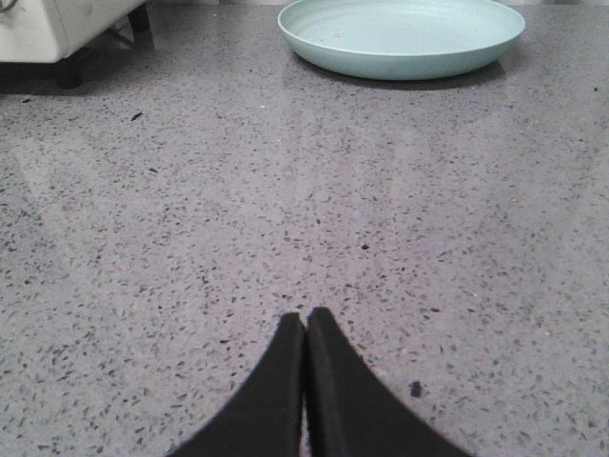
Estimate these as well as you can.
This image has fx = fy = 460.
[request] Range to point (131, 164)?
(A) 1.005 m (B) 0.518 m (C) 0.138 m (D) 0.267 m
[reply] D
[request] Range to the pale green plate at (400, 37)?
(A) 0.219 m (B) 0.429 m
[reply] B
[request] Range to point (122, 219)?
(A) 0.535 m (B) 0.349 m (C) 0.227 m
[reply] C
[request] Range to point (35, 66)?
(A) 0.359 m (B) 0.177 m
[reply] A
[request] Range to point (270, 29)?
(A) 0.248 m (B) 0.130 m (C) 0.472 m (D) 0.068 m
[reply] C
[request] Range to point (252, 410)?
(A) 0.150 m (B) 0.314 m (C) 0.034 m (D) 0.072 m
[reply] D
